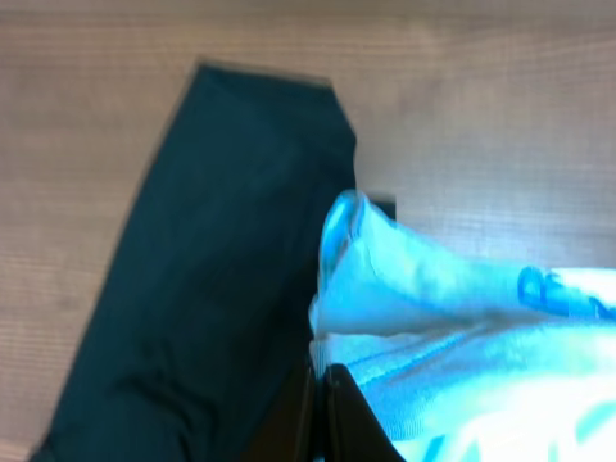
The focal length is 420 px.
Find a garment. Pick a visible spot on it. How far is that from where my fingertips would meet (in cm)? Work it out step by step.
Where the fingertips would meet: at (319, 379), depth ~ 9.5 cm
Garment: at (198, 338), depth ~ 32.2 cm
Ahead = object depth - fingertip depth = 32.2 - 9.5 = 22.7 cm
Right of the fingertips ~ -9.6 cm
Down from the fingertips ~ 4.9 cm
Total distance = sqrt(ahead**2 + right**2 + down**2) = sqrt(22.7**2 + (-9.6)**2 + 4.9**2) = 25.1 cm
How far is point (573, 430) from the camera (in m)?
0.278
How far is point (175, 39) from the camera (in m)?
0.367
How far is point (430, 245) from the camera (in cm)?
32.1
